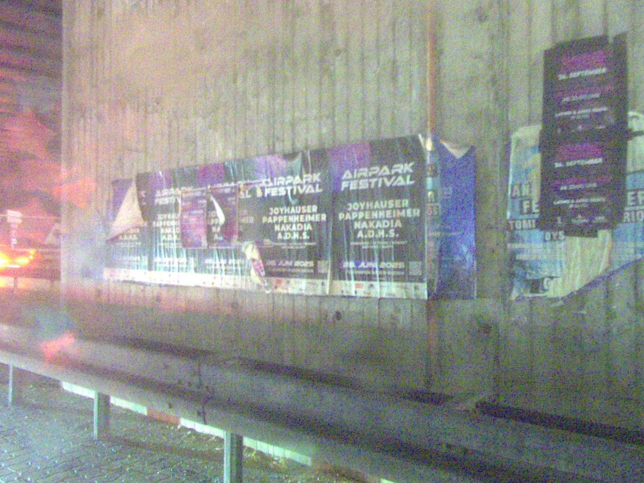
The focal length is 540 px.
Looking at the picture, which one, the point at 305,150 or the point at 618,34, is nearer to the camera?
the point at 618,34

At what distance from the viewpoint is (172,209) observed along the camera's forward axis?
156 inches

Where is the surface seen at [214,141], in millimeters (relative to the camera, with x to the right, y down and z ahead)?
(-749, -671, 3695)

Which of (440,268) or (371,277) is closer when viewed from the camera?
(440,268)

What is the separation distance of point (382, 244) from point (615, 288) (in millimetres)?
1079

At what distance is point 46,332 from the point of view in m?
8.31

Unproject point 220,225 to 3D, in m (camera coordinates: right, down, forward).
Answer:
(-0.69, -0.11, 3.61)

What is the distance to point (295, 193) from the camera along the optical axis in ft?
10.8

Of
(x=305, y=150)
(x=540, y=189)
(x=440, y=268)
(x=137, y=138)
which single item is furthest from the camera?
(x=137, y=138)

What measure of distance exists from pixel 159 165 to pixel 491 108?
8.18 feet

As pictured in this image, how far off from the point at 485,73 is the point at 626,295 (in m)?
1.17

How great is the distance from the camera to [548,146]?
2.49 metres

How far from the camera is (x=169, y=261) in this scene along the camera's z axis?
3.96 metres

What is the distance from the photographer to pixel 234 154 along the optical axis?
361cm

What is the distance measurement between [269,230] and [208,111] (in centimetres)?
99

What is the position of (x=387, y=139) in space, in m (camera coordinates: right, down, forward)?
(0.35, -0.53, 2.91)

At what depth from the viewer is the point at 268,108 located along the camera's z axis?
342 cm

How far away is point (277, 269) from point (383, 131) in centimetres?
106

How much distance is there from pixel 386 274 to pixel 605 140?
3.85 feet

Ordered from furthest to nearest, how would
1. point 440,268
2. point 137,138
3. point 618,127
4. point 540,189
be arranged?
point 137,138 > point 440,268 > point 540,189 > point 618,127

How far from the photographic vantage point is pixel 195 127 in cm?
380

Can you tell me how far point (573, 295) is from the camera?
2408mm

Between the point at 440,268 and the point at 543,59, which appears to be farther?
the point at 440,268
